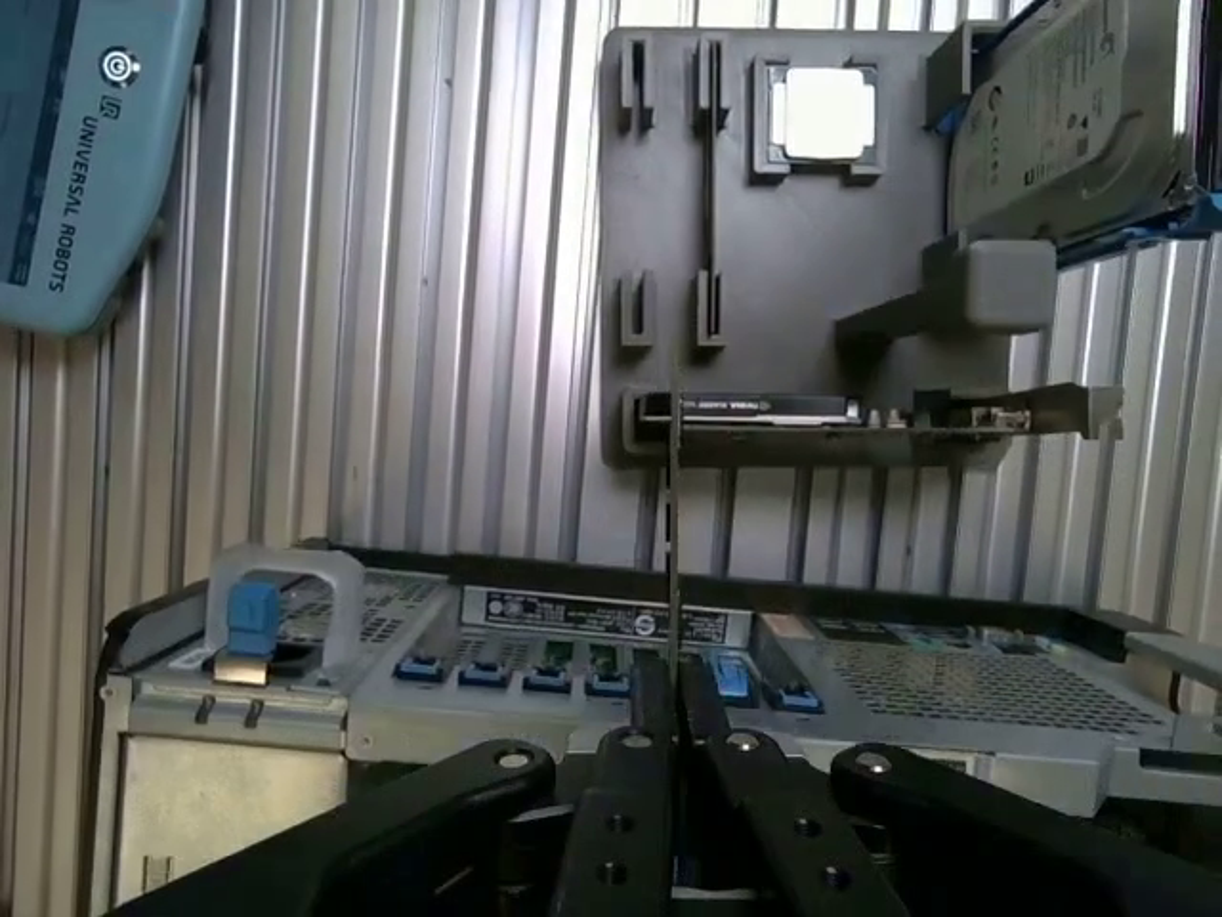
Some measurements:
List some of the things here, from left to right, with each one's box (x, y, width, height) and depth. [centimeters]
metal server chassis: [92, 550, 1130, 363], 21.7 cm
silver CPU chip: [769, 67, 107, 95], 35.6 cm
silver hard drive: [947, 0, 269, 254], 27.0 cm

